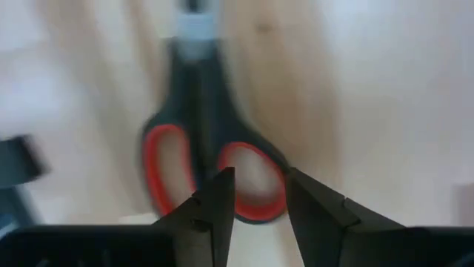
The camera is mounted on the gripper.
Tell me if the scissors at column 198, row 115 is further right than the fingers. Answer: no
